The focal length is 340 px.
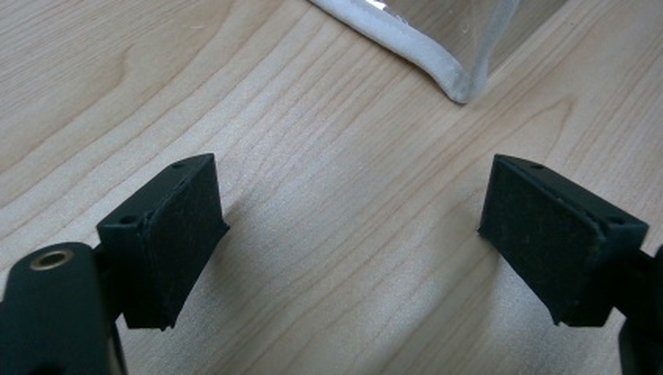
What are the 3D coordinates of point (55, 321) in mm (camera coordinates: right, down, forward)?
(-39, 19, 47)

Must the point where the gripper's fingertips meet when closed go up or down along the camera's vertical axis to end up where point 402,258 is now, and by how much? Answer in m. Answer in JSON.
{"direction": "down", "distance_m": 0.026}

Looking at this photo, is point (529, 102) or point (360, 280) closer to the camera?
point (360, 280)

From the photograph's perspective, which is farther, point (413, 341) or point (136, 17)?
point (136, 17)

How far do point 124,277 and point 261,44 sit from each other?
102 millimetres

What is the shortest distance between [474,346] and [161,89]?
0.433 feet

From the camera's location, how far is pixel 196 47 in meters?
0.13

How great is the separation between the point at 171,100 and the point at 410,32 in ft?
0.30

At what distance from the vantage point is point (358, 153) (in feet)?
0.38

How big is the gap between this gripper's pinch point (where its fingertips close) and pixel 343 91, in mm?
35

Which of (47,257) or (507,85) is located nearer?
(47,257)

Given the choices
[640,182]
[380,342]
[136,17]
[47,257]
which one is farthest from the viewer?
[136,17]

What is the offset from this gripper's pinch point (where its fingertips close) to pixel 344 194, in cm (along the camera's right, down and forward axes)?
(-0.1, 0.7, 0.1)

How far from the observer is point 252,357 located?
0.09m

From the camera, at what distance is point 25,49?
130 millimetres

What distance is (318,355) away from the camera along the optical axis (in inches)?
3.53

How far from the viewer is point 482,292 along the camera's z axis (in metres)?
0.10

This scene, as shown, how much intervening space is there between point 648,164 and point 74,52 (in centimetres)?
21.3

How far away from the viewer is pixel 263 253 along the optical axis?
100mm

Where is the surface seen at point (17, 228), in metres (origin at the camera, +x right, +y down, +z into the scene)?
(-0.095, 0.012, 0.102)

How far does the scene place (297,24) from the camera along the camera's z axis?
0.14 meters

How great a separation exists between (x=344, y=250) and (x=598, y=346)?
73mm

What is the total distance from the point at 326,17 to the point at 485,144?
0.267 ft

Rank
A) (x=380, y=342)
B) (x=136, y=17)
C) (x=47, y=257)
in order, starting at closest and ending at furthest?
(x=47, y=257) < (x=380, y=342) < (x=136, y=17)

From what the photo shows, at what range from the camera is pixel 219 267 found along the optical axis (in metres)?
0.10

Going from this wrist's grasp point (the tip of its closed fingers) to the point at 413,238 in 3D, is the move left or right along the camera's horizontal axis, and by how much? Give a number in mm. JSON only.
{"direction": "right", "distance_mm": 20}

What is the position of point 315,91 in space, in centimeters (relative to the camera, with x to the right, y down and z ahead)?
(-0.6, -3.5, 12.4)
